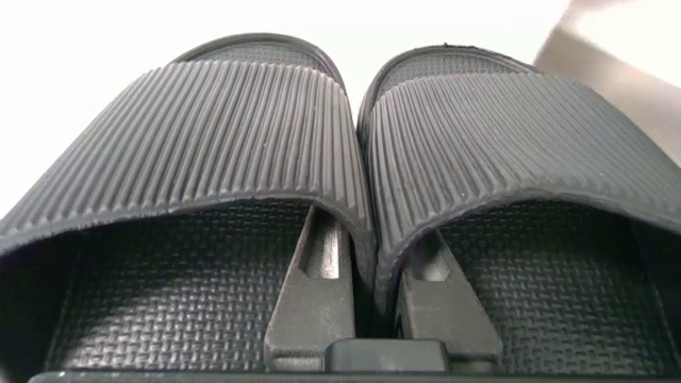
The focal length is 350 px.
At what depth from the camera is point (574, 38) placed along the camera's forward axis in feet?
1.14

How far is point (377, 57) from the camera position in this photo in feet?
1.43

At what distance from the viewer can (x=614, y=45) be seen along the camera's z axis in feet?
1.10

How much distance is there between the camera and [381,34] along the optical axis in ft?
1.34

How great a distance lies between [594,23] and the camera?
1.149ft

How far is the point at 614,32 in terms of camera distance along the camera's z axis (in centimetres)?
34.2

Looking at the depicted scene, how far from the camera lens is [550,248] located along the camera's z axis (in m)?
0.12
